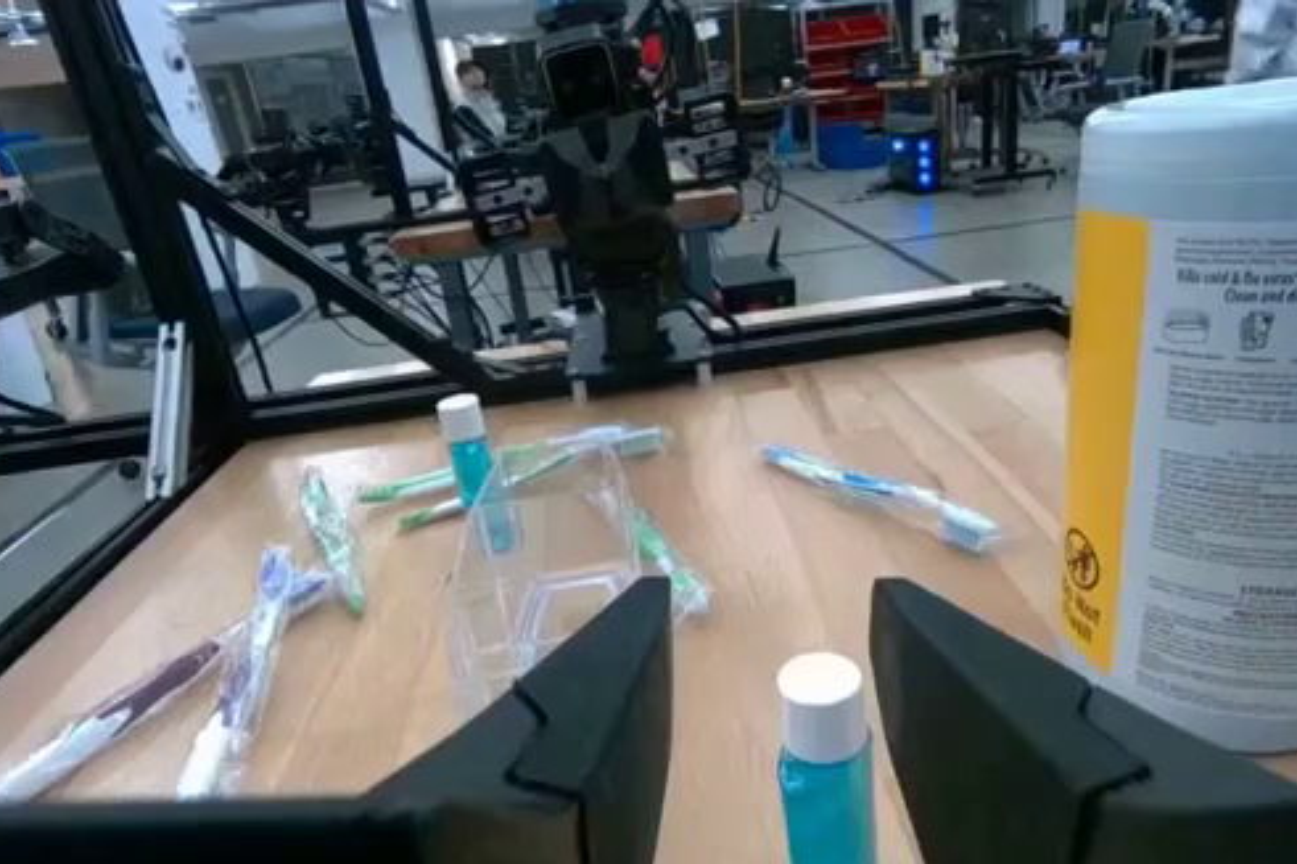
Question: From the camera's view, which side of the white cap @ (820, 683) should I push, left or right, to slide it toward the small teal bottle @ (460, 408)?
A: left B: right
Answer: B: right

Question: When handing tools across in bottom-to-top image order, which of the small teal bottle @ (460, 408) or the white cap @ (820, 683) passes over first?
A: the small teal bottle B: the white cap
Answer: B: the white cap

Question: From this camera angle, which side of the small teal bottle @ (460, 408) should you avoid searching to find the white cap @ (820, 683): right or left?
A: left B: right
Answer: A: left

